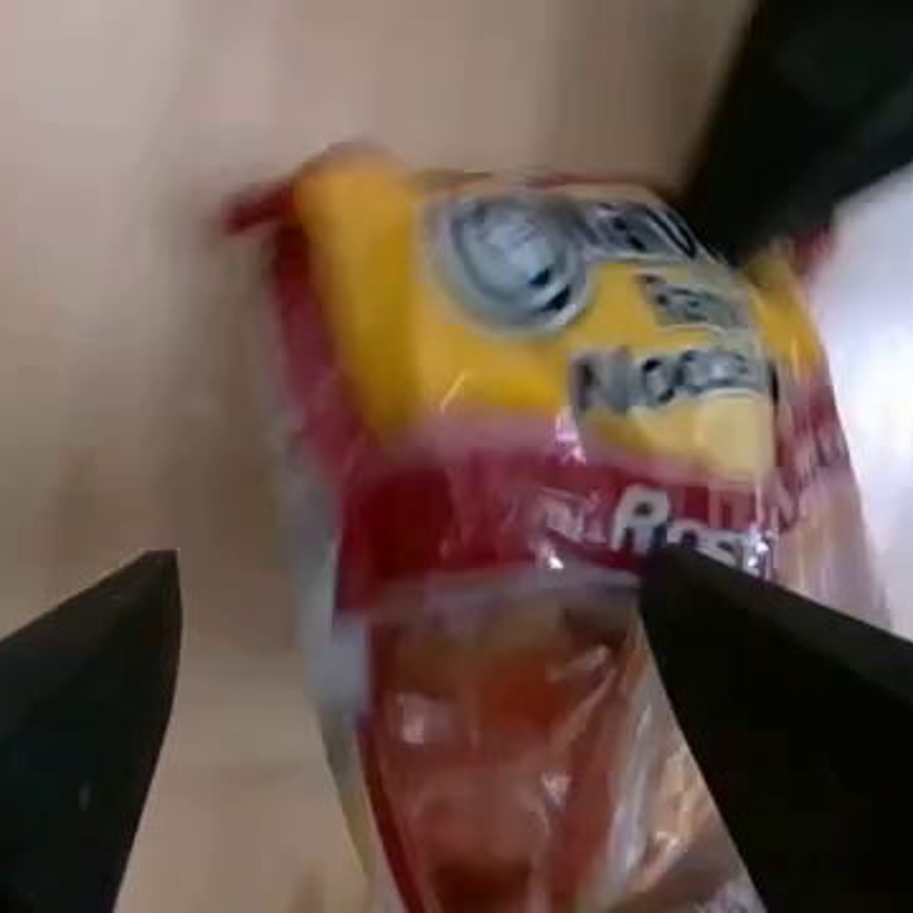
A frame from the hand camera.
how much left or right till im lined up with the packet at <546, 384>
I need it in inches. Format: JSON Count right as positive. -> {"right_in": 0.7}
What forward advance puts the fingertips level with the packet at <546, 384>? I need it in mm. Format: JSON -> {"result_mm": 10}
